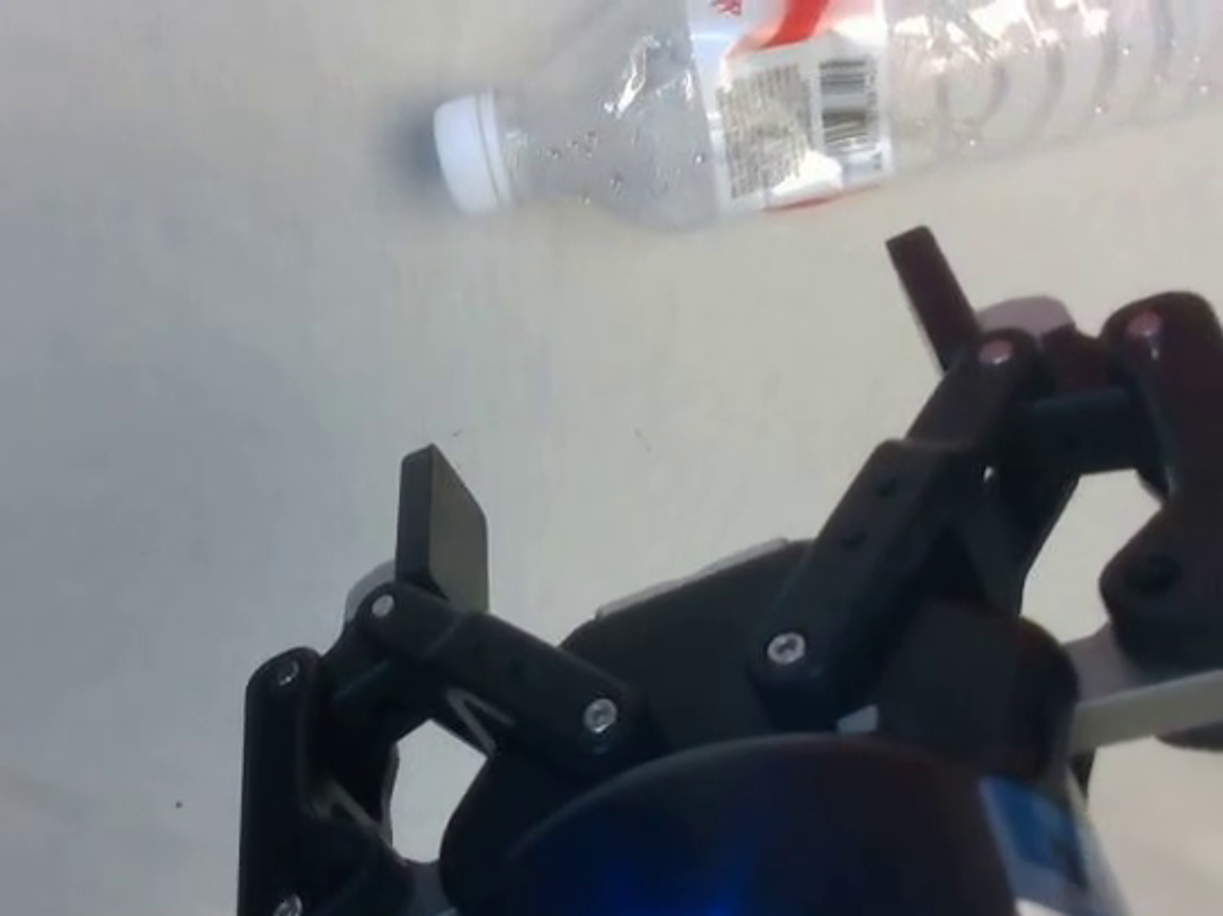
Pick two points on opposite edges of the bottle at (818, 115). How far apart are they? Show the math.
Actual size ≈ 20.0 cm
Opposite edges: (436, 115), (1178, 115)
Size in pixels = 1178 - 436 = 742 px
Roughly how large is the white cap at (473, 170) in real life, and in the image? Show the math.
Actual size ≈ 3.2 cm
Opposite edges: (461, 97), (481, 213)
Size in pixels = √((481 - 461)² + (213 - 97)²) = 118 px
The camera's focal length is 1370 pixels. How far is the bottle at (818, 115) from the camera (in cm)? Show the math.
Depth = focal length · actual size / size in pixels = 1370 · 20.0 / 742 = 36.9 cm
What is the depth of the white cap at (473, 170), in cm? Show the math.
Depth = focal length · actual size / size in pixels = 1370 · 3.2 / 118 = 37.2 cm
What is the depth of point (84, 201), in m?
0.44
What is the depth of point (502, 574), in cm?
53.6
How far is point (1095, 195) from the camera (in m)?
0.44
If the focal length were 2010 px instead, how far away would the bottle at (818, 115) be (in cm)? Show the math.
Depth = focal length · actual size / size in pixels = 2010 · 20.0 / 742 = 54.2 cm
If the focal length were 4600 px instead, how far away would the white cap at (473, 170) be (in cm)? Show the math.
Depth = focal length · actual size / size in pixels = 4600 · 3.2 / 118 = 124.7 cm
